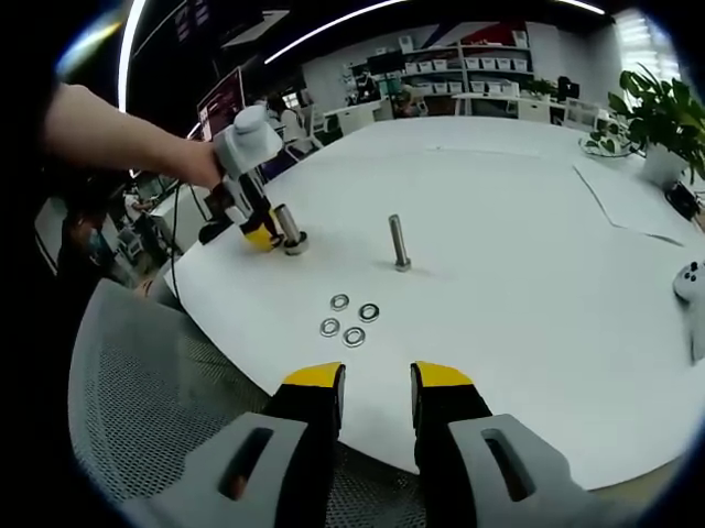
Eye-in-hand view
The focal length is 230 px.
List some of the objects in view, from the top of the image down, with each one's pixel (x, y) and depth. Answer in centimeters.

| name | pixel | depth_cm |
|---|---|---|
| metal washer | [339, 301] | 22.7 |
| metal washer | [368, 312] | 20.8 |
| metal washer | [329, 327] | 20.6 |
| metal washer | [354, 337] | 19.3 |

